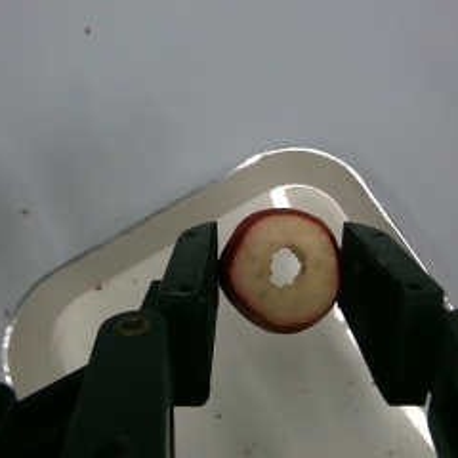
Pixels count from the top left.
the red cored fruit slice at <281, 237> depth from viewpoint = 8.3 cm
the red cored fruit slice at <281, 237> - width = 2.3 cm
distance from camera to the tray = 14.9 cm
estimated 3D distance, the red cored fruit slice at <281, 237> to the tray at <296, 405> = 9.1 cm
